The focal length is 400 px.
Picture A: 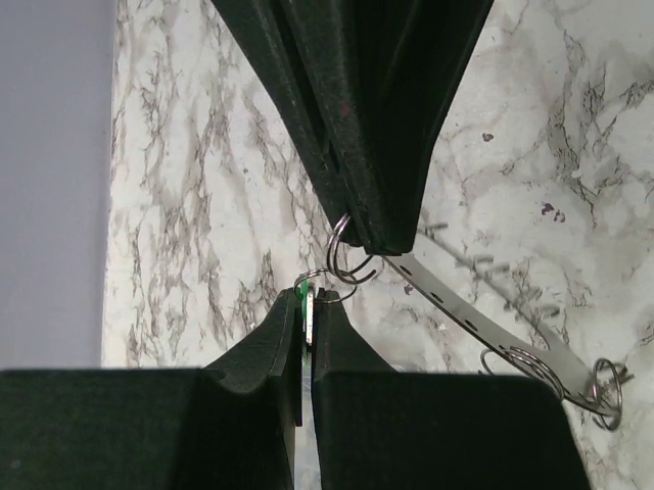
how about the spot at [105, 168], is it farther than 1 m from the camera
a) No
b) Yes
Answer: a)
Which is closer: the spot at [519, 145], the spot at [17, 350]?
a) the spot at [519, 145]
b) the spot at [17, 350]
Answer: a)
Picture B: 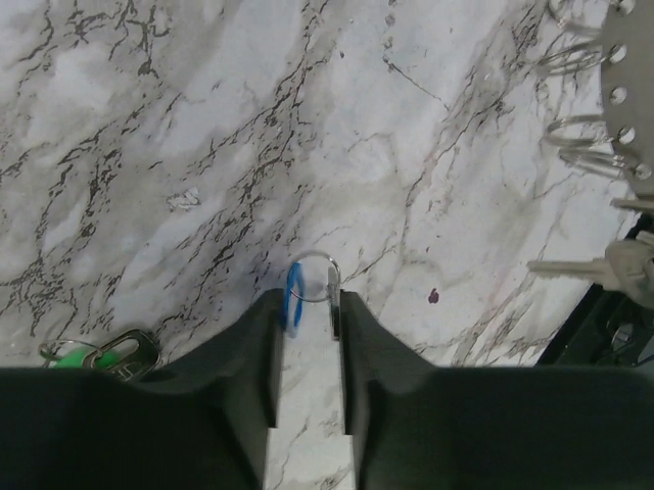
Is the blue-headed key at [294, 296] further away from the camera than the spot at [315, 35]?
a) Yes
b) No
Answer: a)
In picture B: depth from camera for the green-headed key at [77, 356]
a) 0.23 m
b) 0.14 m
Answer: b)
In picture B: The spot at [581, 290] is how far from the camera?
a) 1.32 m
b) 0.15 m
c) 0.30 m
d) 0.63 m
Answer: c)
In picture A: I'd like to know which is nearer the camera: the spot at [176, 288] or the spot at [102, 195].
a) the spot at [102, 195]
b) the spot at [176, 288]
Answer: b)
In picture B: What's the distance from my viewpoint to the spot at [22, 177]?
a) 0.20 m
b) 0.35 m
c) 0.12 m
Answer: c)
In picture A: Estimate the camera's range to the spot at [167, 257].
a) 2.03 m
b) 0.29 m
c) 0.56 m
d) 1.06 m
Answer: c)
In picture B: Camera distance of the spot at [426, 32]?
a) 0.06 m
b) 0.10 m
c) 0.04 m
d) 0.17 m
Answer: d)
